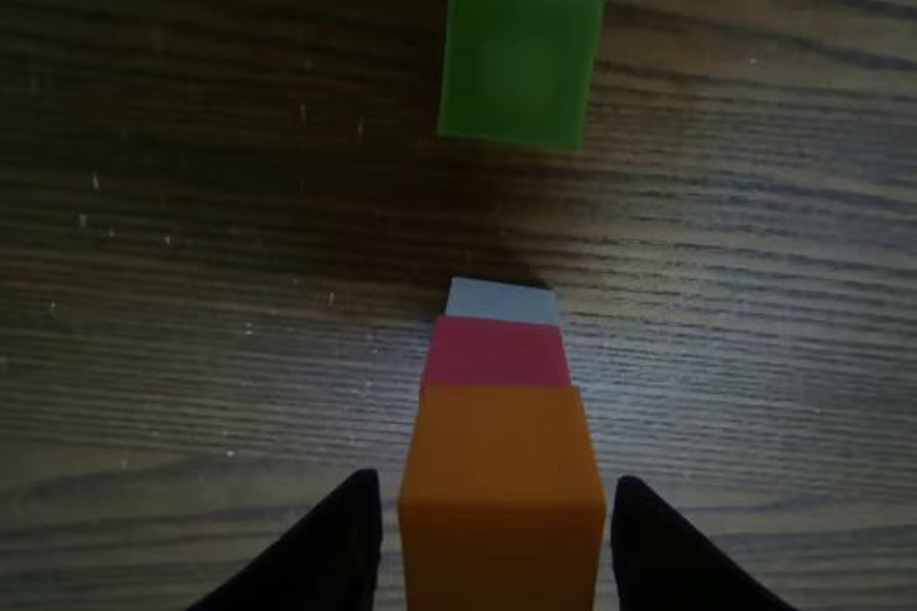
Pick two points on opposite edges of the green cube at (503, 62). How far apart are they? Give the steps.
Actual size ≈ 2.5 cm
Edge pixels: (445, 56), (591, 73)
Size in the image = √((591 − 445)² + (73 − 56)²) = 147 px
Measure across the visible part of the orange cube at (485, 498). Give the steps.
Actual size ≈ 2.7 cm
Edge pixels: (398, 498), (604, 498)
Size in the image = 604 − 398 = 206 px
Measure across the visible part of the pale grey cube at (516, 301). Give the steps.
Actual size ≈ 2.6 cm
Edge pixels: (448, 296), (555, 305)
Size in the image = √((555 − 448)² + (305 − 296)²) = 107 px
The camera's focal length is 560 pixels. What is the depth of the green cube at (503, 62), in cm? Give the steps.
Depth = focal length × actual size ÷ size in the image = 560 × 2.5 ÷ 147 = 9.5 cm
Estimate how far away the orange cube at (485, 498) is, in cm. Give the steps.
Depth = focal length × actual size ÷ size in the image = 560 × 2.7 ÷ 206 = 7.3 cm
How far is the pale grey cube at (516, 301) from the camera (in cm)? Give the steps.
Depth = focal length × actual size ÷ size in the image = 560 × 2.6 ÷ 107 = 13.6 cm
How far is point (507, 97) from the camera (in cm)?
9.9
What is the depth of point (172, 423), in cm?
15.9
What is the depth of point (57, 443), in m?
0.162
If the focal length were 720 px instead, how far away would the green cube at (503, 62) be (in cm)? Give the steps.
Depth = focal length × actual size ÷ size in the image = 720 × 2.5 ÷ 147 = 12.2 cm
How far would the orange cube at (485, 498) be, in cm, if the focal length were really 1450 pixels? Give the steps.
Depth = focal length × actual size ÷ size in the image = 1450 × 2.7 ÷ 206 = 19.0 cm
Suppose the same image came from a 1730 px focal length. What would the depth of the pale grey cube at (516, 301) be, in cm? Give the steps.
Depth = focal length × actual size ÷ size in the image = 1730 × 2.6 ÷ 107 = 42.0 cm
